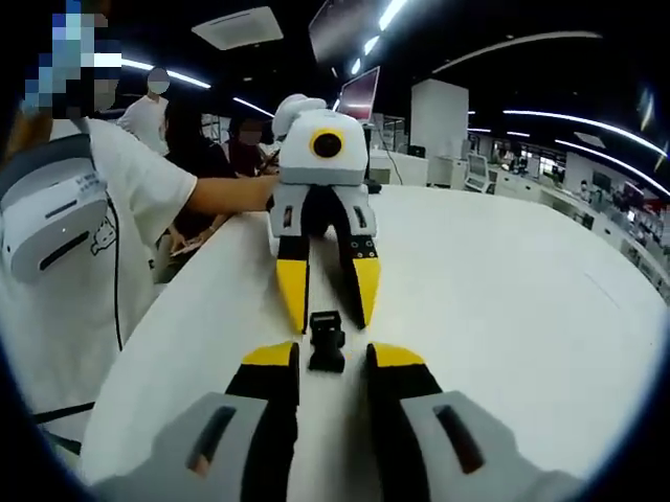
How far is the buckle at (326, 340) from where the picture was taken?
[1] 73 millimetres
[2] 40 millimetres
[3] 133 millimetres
[3] 133 millimetres

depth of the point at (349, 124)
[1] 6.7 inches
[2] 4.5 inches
[1] 6.7 inches

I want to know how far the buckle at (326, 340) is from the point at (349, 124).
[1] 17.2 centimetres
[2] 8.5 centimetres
[1] 17.2 centimetres

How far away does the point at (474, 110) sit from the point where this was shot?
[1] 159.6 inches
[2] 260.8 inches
[1] 159.6 inches

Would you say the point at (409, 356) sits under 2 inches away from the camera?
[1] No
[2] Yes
[1] No

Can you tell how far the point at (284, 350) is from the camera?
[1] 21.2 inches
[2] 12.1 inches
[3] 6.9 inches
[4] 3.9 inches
[4] 3.9 inches

